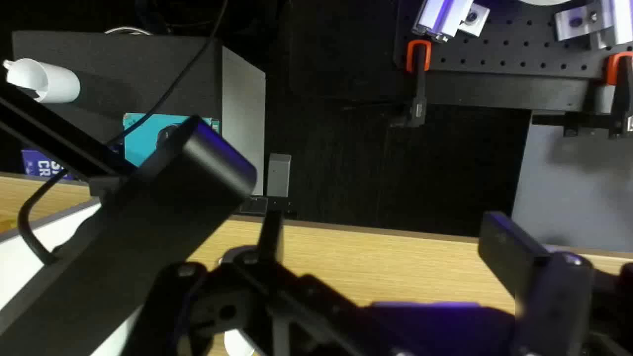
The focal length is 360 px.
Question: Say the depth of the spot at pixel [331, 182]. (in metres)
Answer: 1.319 m.

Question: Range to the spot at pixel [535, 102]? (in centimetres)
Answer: 50.0 cm.

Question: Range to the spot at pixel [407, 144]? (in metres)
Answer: 1.275 m.

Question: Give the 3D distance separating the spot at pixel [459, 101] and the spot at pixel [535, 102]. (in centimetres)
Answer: 10.2 cm.

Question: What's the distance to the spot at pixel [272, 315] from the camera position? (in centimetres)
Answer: 9.7 cm.

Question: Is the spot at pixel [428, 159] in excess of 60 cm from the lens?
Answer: Yes.

